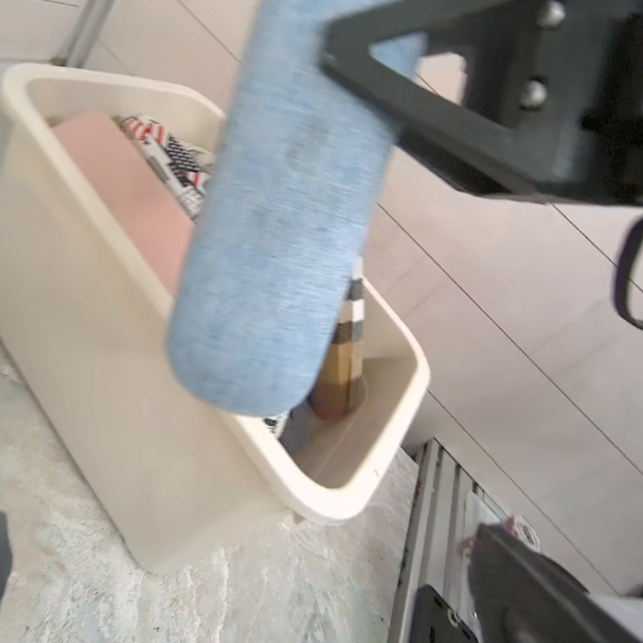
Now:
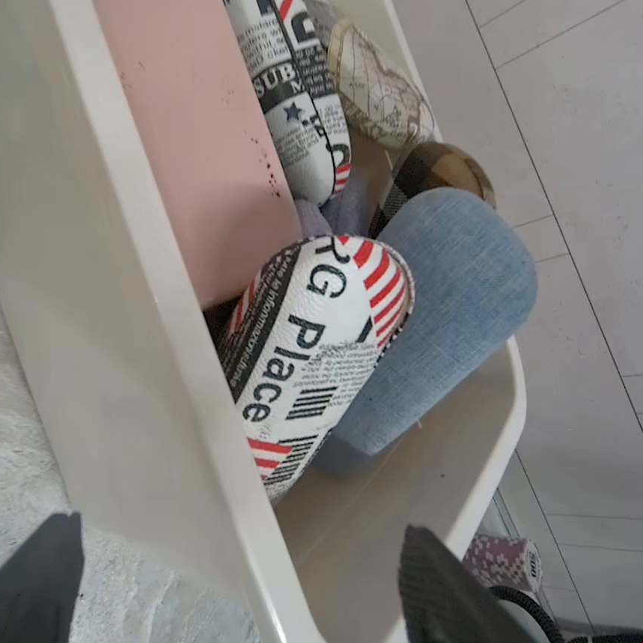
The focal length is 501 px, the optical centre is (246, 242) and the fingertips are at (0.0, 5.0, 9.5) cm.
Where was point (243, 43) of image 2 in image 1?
[180, 203]
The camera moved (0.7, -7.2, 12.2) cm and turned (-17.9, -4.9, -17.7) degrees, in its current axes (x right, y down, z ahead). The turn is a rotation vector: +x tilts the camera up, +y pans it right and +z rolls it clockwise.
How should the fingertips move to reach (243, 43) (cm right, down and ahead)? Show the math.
In image 1: (180, 203)
Lens distortion: small, but non-square pixels can throw off triangulation
Depth ≈ 21.3 cm
Right of the camera ≈ -0.1 cm
Down from the camera ≈ -7.9 cm
Offset = (right, down, depth) − fingertips = (-0.1, -7.9, 21.3) − (0.0, 5.0, 9.5) = (-0.1, -12.9, 11.8) cm
Would closing now pinch that exact spot? no
